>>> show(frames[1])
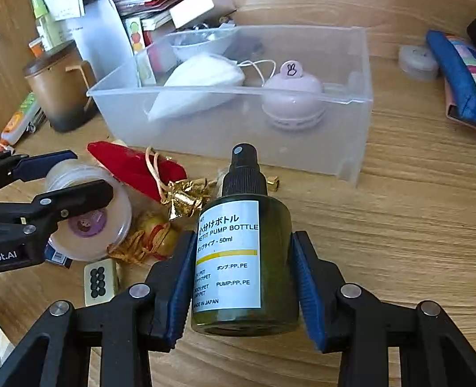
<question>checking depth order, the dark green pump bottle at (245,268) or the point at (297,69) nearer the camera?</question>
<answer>The dark green pump bottle at (245,268).</answer>
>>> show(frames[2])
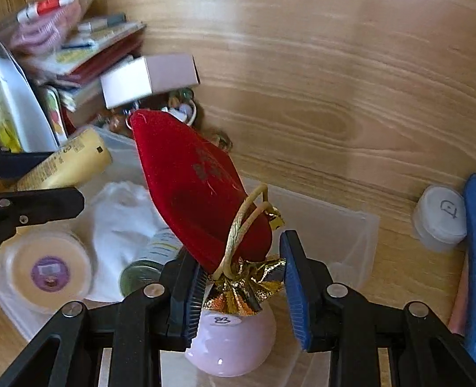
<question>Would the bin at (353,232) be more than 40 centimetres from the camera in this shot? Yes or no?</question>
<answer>No.</answer>
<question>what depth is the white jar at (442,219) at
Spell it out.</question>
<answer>Twenty centimetres.</answer>
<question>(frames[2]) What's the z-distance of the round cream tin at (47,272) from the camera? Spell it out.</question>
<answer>Fifteen centimetres.</answer>
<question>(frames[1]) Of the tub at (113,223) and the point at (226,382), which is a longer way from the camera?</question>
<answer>The tub at (113,223).</answer>
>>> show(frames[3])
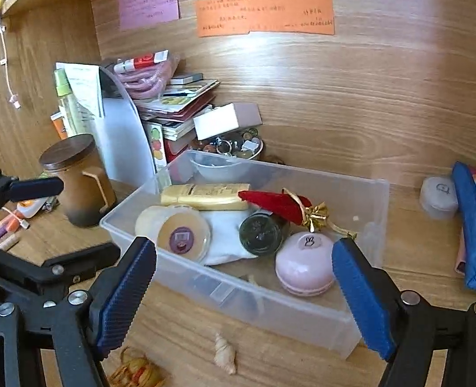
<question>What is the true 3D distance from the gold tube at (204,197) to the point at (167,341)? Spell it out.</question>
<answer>Sixteen centimetres.</answer>
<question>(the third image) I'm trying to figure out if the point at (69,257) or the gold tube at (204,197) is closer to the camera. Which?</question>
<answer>The point at (69,257).</answer>
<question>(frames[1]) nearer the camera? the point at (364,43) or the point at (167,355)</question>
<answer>The point at (167,355).</answer>
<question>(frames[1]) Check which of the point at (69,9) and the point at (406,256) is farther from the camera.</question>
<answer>The point at (69,9).</answer>
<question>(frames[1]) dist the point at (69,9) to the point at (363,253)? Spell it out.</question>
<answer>Forty-five centimetres.</answer>
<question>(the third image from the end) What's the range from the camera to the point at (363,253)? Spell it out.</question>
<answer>Sixteen centimetres.</answer>
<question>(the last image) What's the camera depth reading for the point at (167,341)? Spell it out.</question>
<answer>Twenty-two centimetres.</answer>
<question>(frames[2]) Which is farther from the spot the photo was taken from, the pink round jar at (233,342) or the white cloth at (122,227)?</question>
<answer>The white cloth.</answer>
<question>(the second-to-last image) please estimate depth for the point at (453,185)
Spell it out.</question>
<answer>Twenty-two centimetres.</answer>
